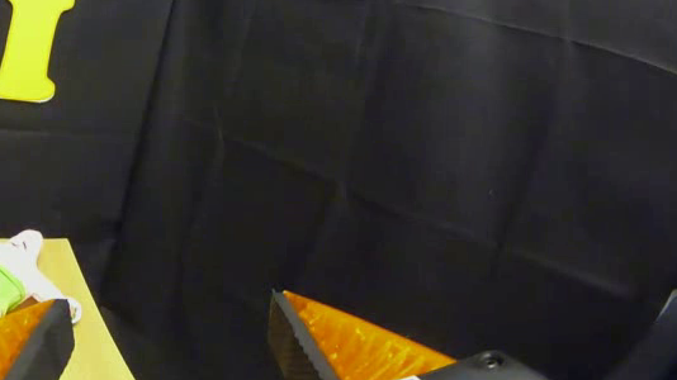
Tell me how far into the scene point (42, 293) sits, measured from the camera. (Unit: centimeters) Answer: 44.3 centimeters or so.
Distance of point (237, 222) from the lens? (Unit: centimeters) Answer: 78.3 centimeters or so.
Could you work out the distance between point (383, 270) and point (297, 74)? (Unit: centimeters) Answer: 41.4 centimeters or so.
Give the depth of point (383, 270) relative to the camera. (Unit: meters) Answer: The depth is 0.693 meters.
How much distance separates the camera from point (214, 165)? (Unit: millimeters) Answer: Point (214, 165) sits about 784 millimeters away.
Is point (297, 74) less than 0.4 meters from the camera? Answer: no
